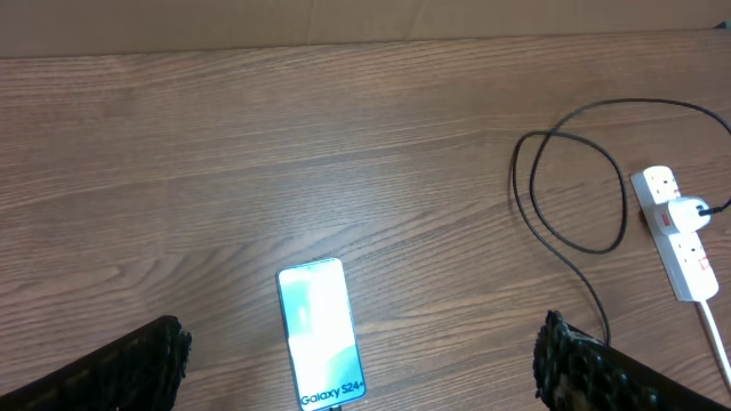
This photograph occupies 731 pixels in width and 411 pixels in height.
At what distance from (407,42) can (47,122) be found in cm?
46.7

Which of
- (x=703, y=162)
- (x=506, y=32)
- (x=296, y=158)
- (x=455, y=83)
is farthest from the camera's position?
(x=703, y=162)

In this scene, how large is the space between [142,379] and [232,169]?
1.295ft

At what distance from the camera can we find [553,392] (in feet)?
0.30

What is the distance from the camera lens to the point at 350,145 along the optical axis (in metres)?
0.49

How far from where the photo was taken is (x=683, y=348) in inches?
21.43

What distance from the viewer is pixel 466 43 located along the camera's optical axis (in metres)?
0.58

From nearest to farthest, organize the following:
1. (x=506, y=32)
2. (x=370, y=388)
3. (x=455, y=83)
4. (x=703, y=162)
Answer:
(x=370, y=388)
(x=455, y=83)
(x=506, y=32)
(x=703, y=162)

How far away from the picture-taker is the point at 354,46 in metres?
0.53

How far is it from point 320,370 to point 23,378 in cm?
28.5

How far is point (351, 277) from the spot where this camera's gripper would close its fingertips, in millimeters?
361

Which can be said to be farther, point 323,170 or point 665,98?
point 665,98

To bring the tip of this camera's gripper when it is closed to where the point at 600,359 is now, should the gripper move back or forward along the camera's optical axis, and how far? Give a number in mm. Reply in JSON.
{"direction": "back", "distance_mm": 22}

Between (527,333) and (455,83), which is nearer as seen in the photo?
(527,333)

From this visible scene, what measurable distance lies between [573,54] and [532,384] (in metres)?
0.53

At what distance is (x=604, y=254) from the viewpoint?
0.55 m

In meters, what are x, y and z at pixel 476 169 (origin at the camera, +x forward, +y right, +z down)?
(0.531, 0.158, -0.052)

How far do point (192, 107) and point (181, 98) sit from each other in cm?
1.8

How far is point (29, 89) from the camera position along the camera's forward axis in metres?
0.41

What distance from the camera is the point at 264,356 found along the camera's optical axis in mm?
409

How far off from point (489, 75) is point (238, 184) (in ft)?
1.34

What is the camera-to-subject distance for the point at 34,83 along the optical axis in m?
0.42

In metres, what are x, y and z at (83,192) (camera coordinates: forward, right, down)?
(0.404, -0.311, -0.015)

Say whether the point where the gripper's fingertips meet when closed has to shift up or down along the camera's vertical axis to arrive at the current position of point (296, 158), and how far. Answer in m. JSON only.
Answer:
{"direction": "up", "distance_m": 0.094}

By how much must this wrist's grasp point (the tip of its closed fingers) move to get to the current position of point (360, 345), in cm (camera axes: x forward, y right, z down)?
(34.1, -0.6, 13.0)

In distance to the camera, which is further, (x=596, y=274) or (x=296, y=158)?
(x=596, y=274)

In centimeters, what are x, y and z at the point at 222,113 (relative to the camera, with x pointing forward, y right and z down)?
(46.2, -18.0, -11.5)
